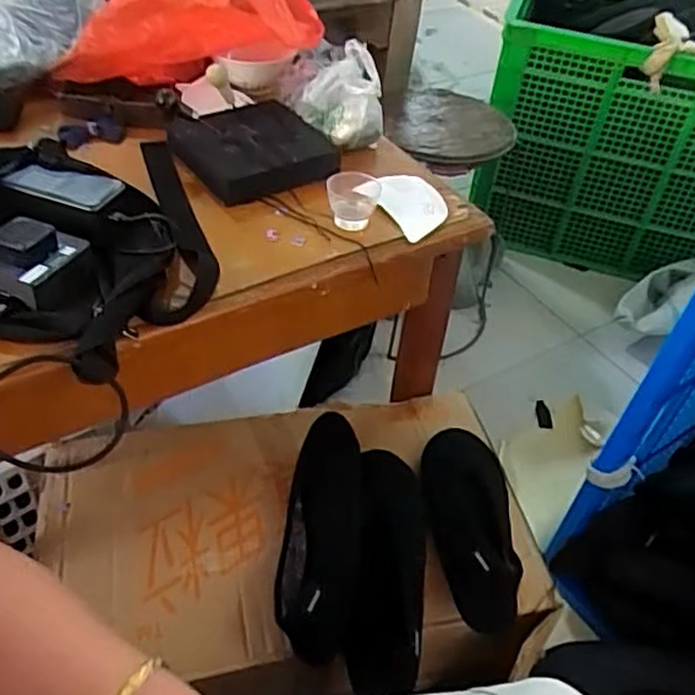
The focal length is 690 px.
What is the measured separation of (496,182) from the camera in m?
1.547

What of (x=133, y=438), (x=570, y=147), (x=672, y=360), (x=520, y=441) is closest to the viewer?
(x=672, y=360)

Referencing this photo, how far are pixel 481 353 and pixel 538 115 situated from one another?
20.44 inches

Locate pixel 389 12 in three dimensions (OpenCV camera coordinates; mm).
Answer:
(81, -640, 1312)

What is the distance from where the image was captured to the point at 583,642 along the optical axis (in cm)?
96.9

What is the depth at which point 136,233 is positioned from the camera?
666mm

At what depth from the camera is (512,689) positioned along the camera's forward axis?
563 mm

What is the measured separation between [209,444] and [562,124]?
103.2 cm

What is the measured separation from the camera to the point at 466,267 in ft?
4.761

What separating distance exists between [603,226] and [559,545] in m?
0.834

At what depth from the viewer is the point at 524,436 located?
49.84 inches

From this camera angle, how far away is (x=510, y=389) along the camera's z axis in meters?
1.332

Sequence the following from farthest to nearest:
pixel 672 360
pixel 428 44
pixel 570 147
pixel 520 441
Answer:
pixel 428 44
pixel 570 147
pixel 520 441
pixel 672 360

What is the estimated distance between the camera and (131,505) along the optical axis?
2.573 feet

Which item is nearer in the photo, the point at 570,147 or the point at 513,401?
the point at 513,401

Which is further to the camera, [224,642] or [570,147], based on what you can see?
[570,147]

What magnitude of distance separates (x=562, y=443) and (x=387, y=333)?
0.404 meters

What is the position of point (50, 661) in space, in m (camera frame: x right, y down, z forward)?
(-0.172, 0.182, 0.401)

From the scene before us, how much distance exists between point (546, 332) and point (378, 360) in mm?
394

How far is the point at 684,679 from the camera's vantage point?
0.883 meters

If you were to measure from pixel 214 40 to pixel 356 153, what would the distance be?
0.759ft

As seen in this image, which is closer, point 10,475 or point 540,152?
point 10,475

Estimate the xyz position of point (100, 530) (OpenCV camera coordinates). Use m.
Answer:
(-0.274, 0.203, 0.769)
